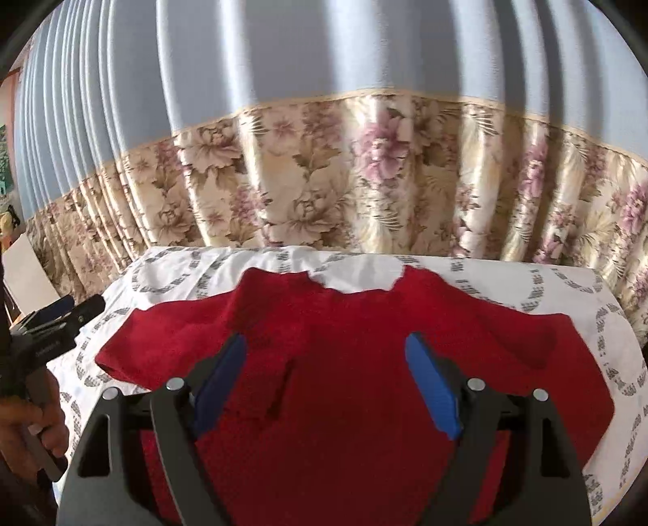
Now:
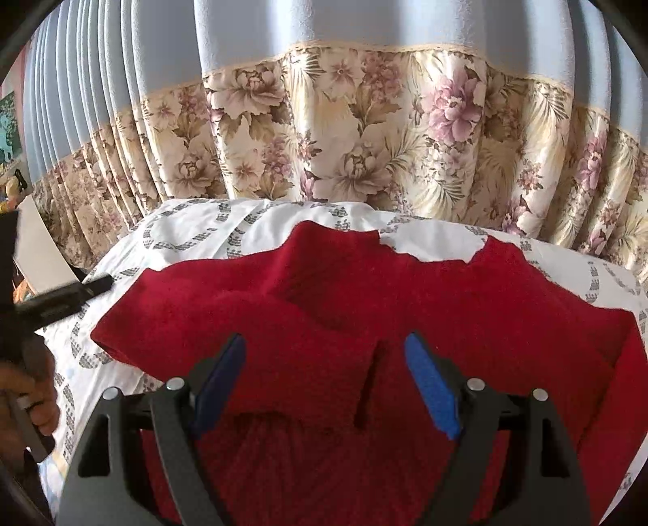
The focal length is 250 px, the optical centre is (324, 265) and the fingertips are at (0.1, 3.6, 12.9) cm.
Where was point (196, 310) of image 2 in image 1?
[172, 339]
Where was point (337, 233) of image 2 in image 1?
[275, 276]
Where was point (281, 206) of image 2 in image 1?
[239, 253]
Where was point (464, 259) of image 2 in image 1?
[384, 287]
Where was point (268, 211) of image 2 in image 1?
[229, 258]
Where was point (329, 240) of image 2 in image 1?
[267, 283]
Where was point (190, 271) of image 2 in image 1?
[169, 310]
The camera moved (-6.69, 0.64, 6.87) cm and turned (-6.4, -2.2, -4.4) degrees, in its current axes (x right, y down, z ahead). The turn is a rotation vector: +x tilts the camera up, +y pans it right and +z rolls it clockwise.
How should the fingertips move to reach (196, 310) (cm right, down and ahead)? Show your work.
In image 1: (172, 339)
Lens distortion: too large to triangulate
Depth by eye ~ 19.6 cm
Right of the camera ~ -11.3 cm
Down from the camera ~ 3.9 cm
From the fingertips = (right, down, depth) - fingertips = (-11.3, 3.9, 19.6) - (0.1, 3.6, 12.9) = (-11.4, 0.3, 6.7) cm
If I closed now, would that point be between the fingertips? no
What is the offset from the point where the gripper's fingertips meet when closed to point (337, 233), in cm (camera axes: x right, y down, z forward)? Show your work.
In image 1: (275, 276)
Lens distortion: small
Without the rotation = (275, 276) rotated by (6.4, 2.2, 4.4) degrees = (285, 245)
Parallax in x = 285 - 337 = -52 px
Pixels from centre = 285 - 324 = -39 px
Depth = (focal length * move right - pixels from centre * move ahead) / parallax = (250 * (-6.69) - (-39) * 6.87) / (-52) = (-1672.5 - (-267.93)) / (-52) = -1404.57 / (-52) = 27.0 cm
Right of the camera = (x - centre x) * depth / focal length = (337 - 324) * 27.0 / 250 = 1.4 cm
Down from the camera = (y - centre y) * depth / focal length = (233 - 265) * 27.0 / 250 = -3.5 cm
From the fingertips = (right, down, depth) - fingertips = (1.4, -3.5, 27.0) - (0.1, 3.6, 12.9) = (1.3, -7.1, 14.1) cm
If I closed now, would that point be between the fingertips? no
